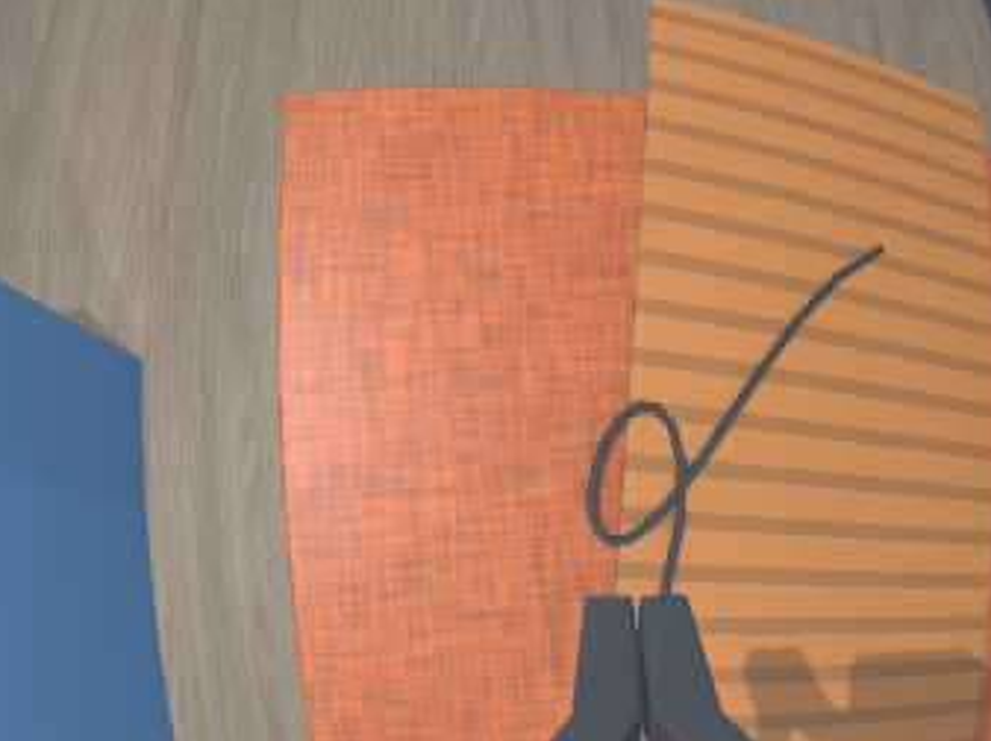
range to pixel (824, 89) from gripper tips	36.8 cm.
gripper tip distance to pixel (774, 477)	24.0 cm.
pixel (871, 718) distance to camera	36.8 cm.
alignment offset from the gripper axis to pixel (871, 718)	14.3 cm to the right, 20.2 cm down.
